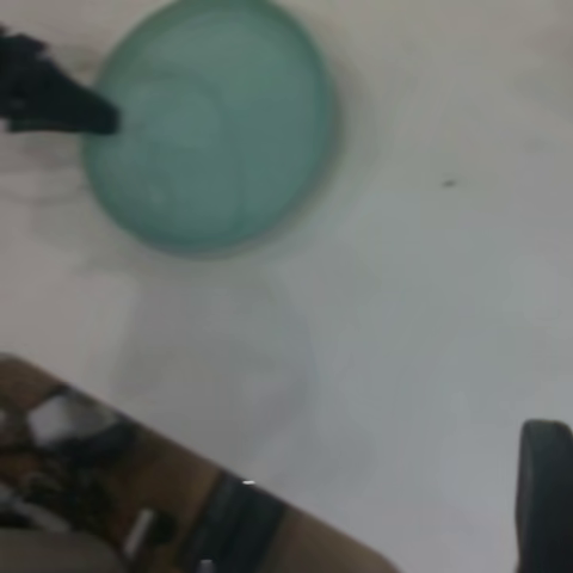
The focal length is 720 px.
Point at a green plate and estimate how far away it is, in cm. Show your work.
Pixel: (219, 84)
Opposite edges: (121, 126), (332, 126)
Apparent span = 332 - 121 = 211 px
Real span: about 16.9 cm
Depth = focal length * real span / apparent span = 720 * 16.9 / 211 = 57.7 cm
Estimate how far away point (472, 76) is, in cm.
54.0
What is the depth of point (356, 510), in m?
0.45
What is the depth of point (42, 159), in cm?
60.6
